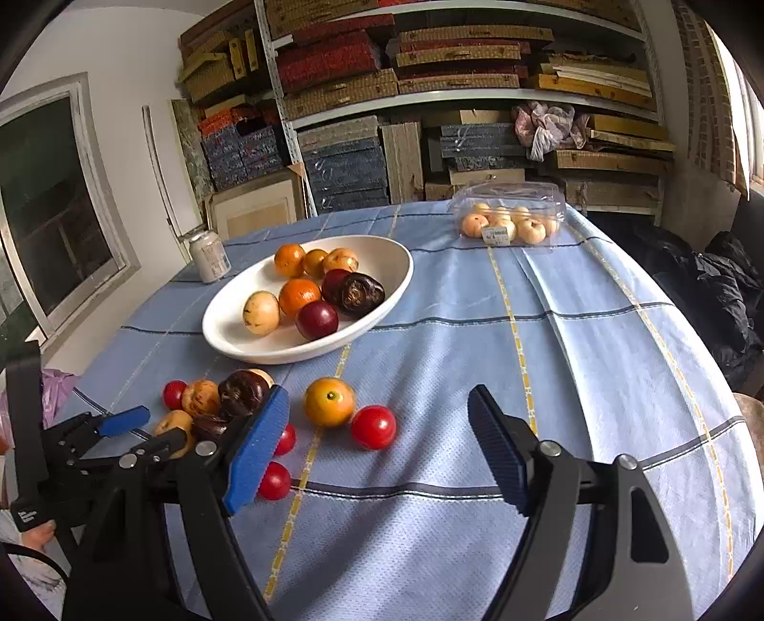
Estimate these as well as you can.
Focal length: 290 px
**Question:** With pixel x growing to the right, is the x of the can near [208, 253] minus the x of the dark wrinkled fruit near [362, 294] positive or negative? Return JSON.
**Answer:** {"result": "negative"}

**Question:** Which image direction, left or right, takes a centred tool toward the can near [208, 253]? Return JSON.
**Answer:** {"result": "left"}

**Question:** Which would a lidar pulse from the camera bounce back from sooner: the dark wrinkled fruit near [362, 294] or the can near [208, 253]? Return JSON.
**Answer:** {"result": "the dark wrinkled fruit"}

